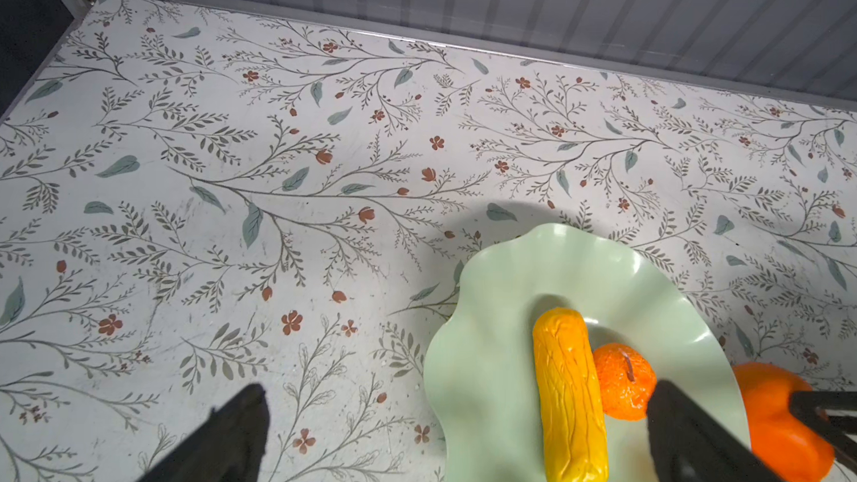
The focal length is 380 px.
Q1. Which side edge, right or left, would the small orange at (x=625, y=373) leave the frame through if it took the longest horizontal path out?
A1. left

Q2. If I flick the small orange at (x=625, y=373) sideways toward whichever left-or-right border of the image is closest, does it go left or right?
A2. right

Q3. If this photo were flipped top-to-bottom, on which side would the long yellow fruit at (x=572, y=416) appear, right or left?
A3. right

